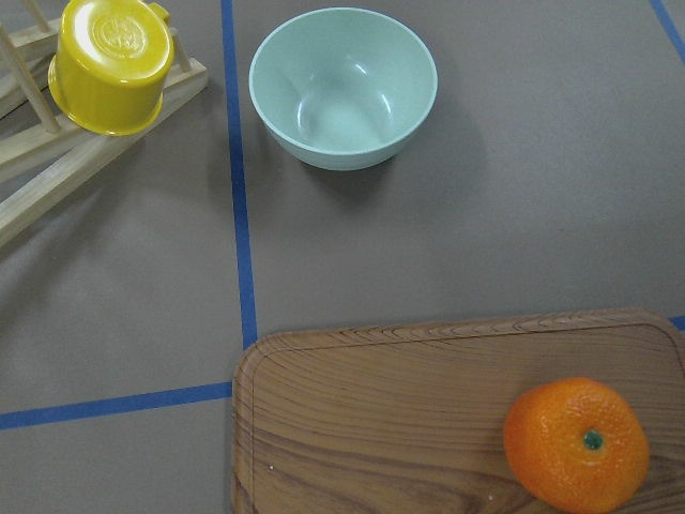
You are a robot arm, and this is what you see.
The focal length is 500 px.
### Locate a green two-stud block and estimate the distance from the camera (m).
I can't answer that: there isn't a green two-stud block in the photo.

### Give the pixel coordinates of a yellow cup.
(x=107, y=65)

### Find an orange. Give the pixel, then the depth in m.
(x=575, y=443), 0.25 meters

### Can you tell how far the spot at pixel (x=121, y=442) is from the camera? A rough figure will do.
0.31 meters.

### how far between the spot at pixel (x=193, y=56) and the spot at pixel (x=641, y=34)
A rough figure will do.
0.40 meters.

